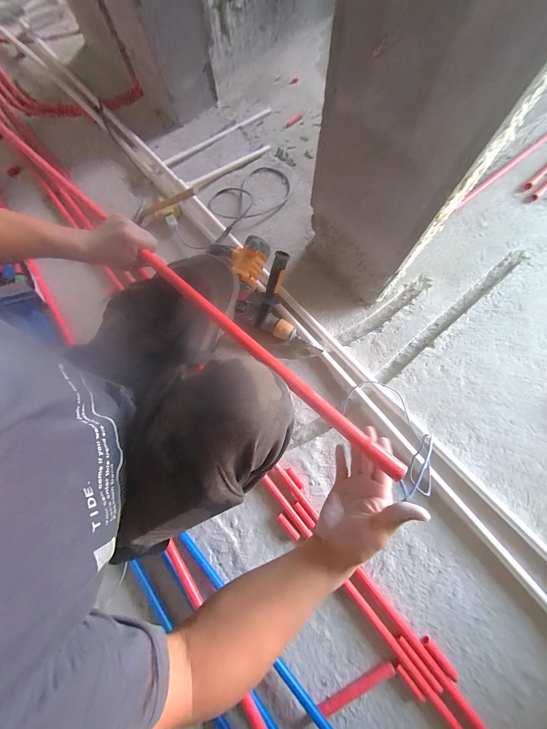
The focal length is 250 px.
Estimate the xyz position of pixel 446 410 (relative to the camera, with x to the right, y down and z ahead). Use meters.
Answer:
(0.493, 0.130, 0.701)

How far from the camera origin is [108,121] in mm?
987

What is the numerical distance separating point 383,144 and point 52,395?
647mm

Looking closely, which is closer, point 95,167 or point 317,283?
point 317,283

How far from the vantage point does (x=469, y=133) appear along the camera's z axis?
369mm

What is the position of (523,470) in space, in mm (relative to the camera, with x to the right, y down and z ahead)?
(662, 280, 653)

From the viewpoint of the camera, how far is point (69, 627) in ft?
0.588

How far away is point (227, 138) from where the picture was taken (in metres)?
1.009

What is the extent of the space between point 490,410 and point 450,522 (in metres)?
0.321

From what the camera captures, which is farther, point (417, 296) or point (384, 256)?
point (417, 296)

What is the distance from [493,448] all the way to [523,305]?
1.538ft

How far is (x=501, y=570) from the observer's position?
1.927 ft

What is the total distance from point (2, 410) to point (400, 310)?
0.885m

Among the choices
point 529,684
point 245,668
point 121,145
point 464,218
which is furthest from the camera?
point 121,145

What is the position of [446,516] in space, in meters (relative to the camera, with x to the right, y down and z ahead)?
(0.440, 0.388, 0.627)

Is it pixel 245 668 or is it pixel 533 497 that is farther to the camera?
pixel 533 497

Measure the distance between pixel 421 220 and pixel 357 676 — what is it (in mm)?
985

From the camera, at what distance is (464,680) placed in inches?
21.37

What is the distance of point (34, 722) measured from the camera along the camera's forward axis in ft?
0.442

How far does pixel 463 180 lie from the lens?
0.388m

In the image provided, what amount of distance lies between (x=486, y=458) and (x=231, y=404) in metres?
0.765

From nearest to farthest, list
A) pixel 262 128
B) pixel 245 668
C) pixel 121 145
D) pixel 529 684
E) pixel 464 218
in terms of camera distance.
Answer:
pixel 245 668 → pixel 529 684 → pixel 464 218 → pixel 121 145 → pixel 262 128

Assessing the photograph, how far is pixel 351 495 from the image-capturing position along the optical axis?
1.186 feet
